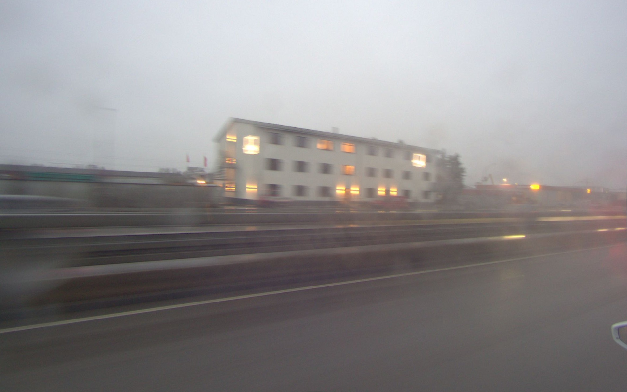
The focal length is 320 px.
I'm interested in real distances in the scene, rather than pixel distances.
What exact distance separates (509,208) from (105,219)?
1174 centimetres

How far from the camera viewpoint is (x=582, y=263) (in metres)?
7.85

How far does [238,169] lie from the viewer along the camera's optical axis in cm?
4080

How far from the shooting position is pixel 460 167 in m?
56.7

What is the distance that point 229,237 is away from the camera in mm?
5802

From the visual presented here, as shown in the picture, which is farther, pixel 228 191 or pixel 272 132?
pixel 228 191

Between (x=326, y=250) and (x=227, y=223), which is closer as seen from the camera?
(x=227, y=223)

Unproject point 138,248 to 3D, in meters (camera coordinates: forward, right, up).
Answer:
(5.06, -2.79, -0.75)

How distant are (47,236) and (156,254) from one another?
1692mm

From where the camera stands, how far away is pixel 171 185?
93.3 feet

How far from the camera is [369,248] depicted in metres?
8.60

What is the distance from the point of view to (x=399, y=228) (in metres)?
7.91

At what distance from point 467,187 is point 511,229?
65.5 meters

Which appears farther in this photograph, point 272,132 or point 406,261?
point 272,132

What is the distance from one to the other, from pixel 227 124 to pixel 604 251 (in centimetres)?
4222

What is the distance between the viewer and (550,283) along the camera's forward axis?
235 inches

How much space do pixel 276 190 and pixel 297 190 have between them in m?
7.74

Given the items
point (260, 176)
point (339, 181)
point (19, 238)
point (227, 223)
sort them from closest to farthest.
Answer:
point (19, 238), point (227, 223), point (260, 176), point (339, 181)

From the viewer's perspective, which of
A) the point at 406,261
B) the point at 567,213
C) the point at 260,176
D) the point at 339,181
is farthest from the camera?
the point at 339,181

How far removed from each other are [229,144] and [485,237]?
126ft

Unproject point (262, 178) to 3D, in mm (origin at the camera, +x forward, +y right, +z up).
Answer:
(37012, -6172, 2168)

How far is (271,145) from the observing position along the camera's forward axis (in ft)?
123

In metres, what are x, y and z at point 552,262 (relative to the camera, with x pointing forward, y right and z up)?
(7.74, 5.69, -1.48)
